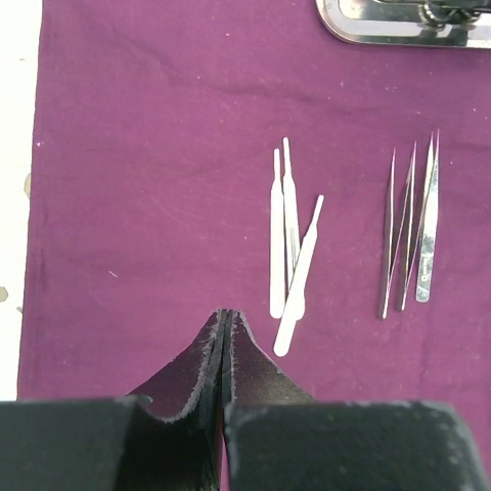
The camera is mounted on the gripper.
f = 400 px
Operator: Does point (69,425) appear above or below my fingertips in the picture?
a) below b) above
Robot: a
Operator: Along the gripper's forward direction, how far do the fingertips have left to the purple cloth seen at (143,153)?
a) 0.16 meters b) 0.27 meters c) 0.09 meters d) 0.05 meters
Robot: a
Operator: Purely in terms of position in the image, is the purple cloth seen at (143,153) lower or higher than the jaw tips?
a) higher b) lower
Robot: a
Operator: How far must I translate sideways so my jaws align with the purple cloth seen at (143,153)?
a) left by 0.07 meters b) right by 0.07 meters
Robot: a
